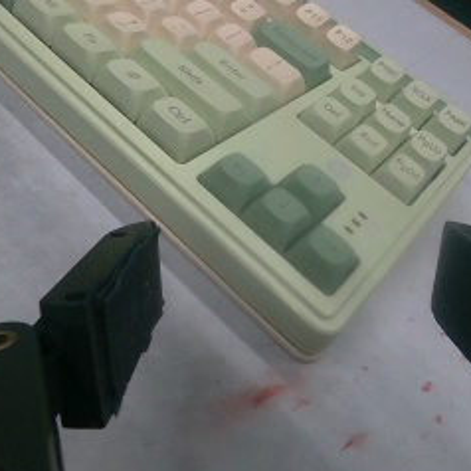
the Ctrl key at column 171, row 123 physical width: 22 mm.
the keyboard camera range: 164 mm.
